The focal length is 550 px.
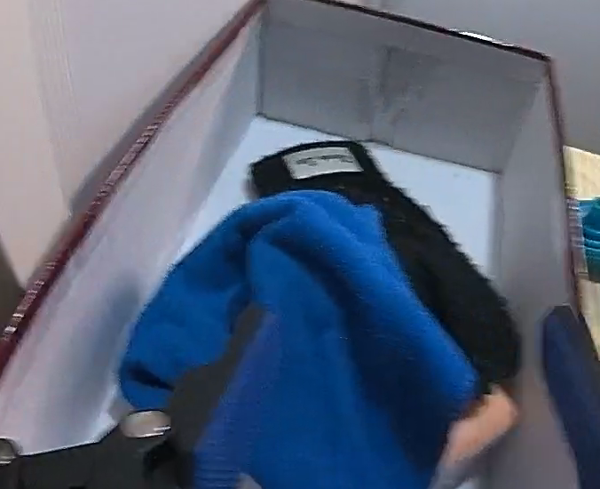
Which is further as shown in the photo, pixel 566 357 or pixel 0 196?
pixel 0 196

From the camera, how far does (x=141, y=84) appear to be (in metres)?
0.22

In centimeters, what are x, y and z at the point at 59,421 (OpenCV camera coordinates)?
(-9.6, 7.0, 19.1)

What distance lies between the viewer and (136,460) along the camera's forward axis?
0.07 metres

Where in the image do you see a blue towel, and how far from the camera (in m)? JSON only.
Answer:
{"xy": [324, 367], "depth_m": 0.193}

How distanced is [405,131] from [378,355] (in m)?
0.22

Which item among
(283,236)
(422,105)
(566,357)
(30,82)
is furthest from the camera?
(422,105)

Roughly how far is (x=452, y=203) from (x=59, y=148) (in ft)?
0.84

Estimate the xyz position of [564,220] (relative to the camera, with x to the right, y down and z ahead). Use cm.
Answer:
(11.5, -0.9, 21.8)

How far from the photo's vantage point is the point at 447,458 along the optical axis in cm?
19.5

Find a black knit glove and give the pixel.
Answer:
(413, 243)

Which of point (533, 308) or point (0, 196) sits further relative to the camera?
point (533, 308)

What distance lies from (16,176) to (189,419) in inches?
4.42

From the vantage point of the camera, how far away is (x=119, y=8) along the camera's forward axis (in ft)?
0.59

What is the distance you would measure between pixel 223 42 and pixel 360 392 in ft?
0.64

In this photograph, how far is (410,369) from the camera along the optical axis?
0.18m

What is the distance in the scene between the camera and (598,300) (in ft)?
1.01

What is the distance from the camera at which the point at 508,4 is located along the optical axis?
0.65 meters

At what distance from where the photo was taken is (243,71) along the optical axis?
0.33 metres
